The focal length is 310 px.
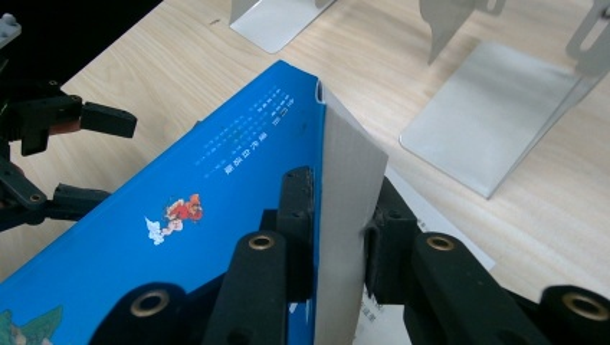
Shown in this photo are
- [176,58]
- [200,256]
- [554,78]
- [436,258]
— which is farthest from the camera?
[176,58]

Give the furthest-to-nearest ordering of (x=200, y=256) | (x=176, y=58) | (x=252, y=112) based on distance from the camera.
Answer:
(x=176, y=58) → (x=252, y=112) → (x=200, y=256)

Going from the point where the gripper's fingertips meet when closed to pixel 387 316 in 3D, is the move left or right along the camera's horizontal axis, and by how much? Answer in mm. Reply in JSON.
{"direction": "right", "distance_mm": 49}

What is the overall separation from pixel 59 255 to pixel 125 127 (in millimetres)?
136

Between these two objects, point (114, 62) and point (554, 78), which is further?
point (114, 62)

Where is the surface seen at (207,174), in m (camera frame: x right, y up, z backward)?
(-0.056, -0.002, -0.181)

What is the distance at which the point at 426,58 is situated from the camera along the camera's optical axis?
298mm

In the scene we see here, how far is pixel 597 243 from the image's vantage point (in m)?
0.206

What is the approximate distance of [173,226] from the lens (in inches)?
6.71

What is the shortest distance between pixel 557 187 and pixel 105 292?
299 millimetres

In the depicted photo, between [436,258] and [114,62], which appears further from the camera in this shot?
[114,62]

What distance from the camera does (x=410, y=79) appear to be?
291 mm

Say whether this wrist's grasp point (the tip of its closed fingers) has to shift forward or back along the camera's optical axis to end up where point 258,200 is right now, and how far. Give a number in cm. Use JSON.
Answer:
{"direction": "forward", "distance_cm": 5.4}

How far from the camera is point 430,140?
261 millimetres

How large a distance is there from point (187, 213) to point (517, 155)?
0.241 m

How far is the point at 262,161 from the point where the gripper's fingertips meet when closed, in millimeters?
74

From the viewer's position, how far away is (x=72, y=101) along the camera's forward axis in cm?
25.2

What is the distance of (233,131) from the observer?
0.629 feet

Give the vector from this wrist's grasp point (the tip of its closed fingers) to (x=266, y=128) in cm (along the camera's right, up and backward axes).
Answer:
(-3.1, 3.3, -7.5)

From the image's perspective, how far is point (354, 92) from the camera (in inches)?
11.79

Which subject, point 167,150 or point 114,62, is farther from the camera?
point 114,62

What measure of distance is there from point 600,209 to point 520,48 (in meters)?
0.153

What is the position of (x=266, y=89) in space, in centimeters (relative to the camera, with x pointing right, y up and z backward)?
(-2.4, 5.4, -20.4)

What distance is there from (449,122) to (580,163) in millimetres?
95

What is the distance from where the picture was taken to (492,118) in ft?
0.842

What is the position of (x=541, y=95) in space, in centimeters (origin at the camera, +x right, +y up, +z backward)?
(19.5, 6.3, -25.5)

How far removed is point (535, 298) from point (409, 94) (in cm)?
18.3
